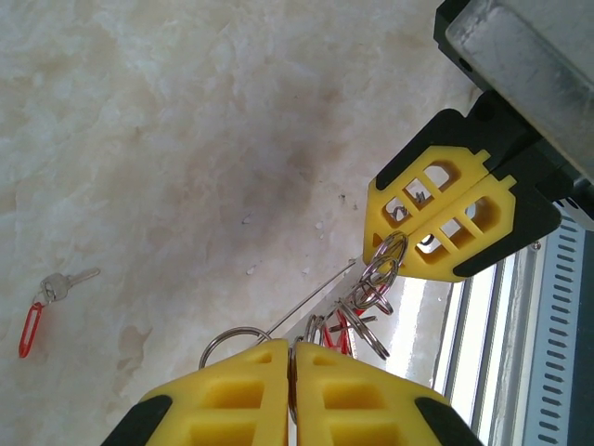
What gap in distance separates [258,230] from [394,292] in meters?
0.148

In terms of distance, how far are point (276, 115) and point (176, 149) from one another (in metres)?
0.113

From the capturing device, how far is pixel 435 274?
0.144 metres

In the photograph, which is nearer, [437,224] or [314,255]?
[437,224]

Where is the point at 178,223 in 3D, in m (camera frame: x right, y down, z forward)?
(-0.113, -0.003, 0.367)

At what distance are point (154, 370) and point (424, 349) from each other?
0.253 meters

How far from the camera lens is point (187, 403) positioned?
0.063m

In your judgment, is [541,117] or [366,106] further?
[366,106]

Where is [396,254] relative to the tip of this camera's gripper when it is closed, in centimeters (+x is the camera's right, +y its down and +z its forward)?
(4.2, -2.3, 5.3)

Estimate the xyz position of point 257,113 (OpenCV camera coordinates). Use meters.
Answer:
(-0.037, -0.124, 0.403)

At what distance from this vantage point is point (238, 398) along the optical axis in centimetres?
7.4

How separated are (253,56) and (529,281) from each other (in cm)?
38.6

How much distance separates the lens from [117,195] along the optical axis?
1.216 feet

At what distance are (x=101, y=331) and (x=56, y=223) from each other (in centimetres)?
11.8

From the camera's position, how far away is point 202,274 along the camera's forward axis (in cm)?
35.5

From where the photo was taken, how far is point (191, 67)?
414mm

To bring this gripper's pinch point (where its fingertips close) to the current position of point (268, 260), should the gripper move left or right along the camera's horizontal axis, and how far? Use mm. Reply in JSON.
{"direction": "left", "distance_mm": 23}

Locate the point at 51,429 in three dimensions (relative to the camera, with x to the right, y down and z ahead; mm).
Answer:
(-208, 177, 314)

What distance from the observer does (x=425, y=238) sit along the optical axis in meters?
0.156

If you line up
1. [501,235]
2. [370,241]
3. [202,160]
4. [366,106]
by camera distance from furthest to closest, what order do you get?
[366,106], [202,160], [370,241], [501,235]

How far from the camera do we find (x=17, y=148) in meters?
0.378

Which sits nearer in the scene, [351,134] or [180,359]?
[180,359]

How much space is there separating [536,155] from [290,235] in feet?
0.881

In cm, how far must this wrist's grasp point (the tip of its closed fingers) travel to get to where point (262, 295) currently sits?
26.3

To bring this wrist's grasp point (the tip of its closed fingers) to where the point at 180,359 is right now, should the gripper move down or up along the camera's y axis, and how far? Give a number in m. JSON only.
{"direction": "down", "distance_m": 0.088}

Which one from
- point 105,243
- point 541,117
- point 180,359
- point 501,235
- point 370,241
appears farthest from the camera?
point 105,243

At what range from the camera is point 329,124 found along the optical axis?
40.4 centimetres
